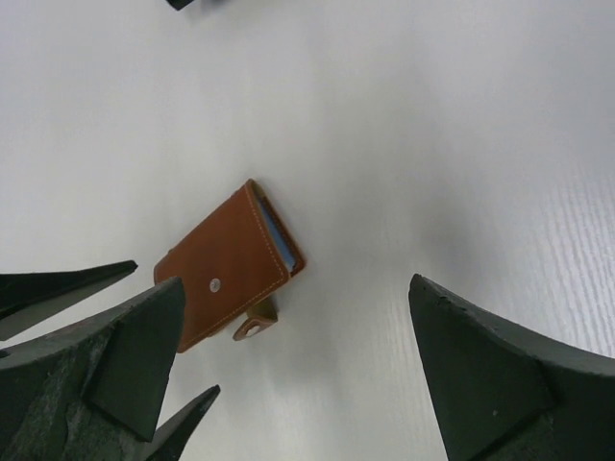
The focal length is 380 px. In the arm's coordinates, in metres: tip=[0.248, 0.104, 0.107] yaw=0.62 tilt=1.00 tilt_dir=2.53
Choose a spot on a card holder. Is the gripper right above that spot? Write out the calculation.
Card holder: pixel (240, 254)
Going straight down, the gripper lands at: (370, 272)
Offset right in the picture: about -0.078 m
Offset up in the picture: about 0.011 m
Picture right, in the arm's axes = (cos(yaw), sin(yaw)) = (cos(0.62), sin(0.62)) = (0.814, 0.581)
Picture up, in the arm's axes = (-sin(yaw), cos(yaw)) = (-0.581, 0.814)
Move = offset right * picture right + offset up * picture up = -0.078 * (0.814, 0.581) + 0.011 * (-0.581, 0.814) = (-0.070, -0.036) m
Target = tip + move = (0.248, 0.104) + (-0.070, -0.036) = (0.178, 0.068) m
Distance to move = sqrt((-0.070)^2 + (-0.036)^2) = 0.079 m
Lined up (within 0.02 m)? 0.079 >= 0.02, so no
